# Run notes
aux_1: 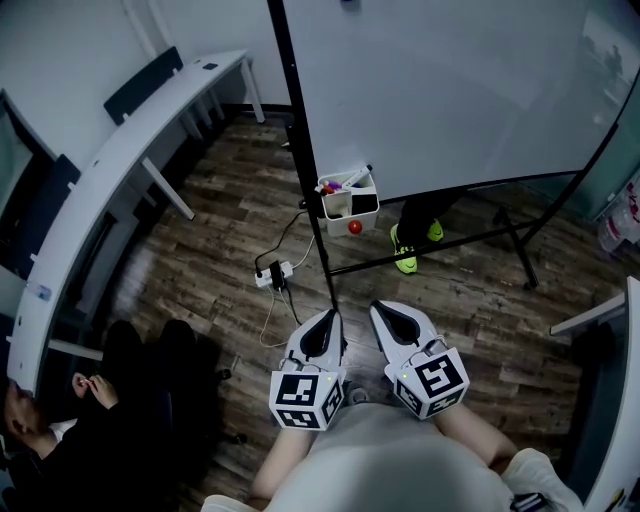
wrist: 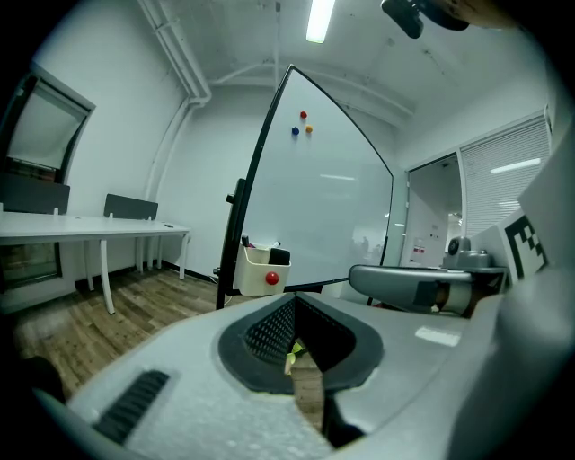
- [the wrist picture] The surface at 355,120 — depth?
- Around 72.4 inches
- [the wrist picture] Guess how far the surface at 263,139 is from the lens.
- Around 14.1 inches
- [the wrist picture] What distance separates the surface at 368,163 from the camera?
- Around 28.6 inches
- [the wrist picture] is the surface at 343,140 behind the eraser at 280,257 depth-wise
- Yes
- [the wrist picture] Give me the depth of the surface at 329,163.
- Around 20.4 inches
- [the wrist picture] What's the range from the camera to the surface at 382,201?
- Around 35.1 inches
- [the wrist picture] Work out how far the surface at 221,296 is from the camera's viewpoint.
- Around 13.2 inches
